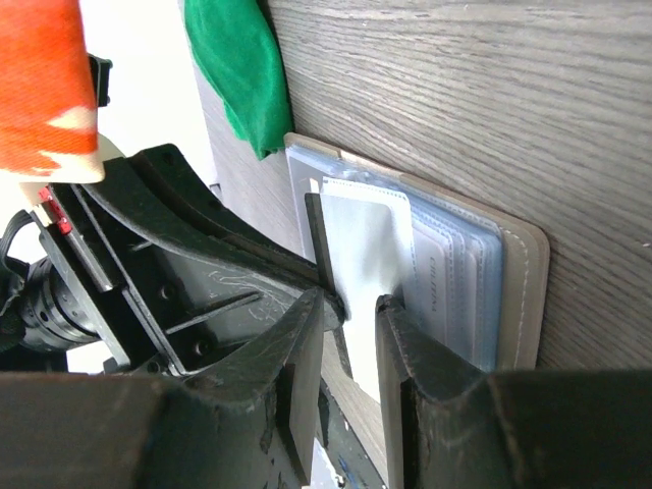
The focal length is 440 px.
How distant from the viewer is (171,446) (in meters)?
0.04

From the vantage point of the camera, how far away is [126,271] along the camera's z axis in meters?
0.19

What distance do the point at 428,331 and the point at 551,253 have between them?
4.9 centimetres

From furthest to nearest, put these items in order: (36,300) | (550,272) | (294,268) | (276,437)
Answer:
1. (36,300)
2. (294,268)
3. (550,272)
4. (276,437)

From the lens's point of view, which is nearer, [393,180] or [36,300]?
[393,180]

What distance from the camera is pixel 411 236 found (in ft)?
0.41

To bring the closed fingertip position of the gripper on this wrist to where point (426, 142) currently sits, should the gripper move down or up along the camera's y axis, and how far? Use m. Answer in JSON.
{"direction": "up", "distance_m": 0.049}

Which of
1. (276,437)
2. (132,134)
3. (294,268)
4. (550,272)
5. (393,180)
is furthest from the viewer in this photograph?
(132,134)

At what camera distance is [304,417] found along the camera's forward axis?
0.320 ft

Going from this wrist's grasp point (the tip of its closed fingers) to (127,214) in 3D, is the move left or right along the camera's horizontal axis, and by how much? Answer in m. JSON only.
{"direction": "left", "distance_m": 0.087}

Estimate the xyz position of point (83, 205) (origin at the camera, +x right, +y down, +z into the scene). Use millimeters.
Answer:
(-100, -16, 188)

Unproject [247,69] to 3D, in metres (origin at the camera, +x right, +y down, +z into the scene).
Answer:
(-0.041, -0.091, 0.233)

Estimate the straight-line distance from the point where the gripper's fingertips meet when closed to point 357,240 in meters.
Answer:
0.02

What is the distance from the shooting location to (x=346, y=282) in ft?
0.56

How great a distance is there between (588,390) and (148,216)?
182 millimetres

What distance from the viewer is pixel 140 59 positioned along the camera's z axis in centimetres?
52.8

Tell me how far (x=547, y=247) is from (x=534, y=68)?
0.04 m

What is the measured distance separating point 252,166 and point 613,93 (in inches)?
11.95

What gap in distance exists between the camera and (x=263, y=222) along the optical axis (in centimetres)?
38.0

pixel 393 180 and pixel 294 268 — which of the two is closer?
pixel 393 180

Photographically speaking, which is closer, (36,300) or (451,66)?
(451,66)

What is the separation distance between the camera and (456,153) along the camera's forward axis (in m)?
0.11

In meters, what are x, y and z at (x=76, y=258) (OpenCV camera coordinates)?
(-0.105, 0.006, 0.194)

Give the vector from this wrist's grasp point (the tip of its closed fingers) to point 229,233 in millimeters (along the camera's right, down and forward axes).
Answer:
(-50, -25, 50)

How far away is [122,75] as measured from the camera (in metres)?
0.53

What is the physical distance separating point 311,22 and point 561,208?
0.13 m

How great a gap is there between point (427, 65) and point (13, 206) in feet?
1.97
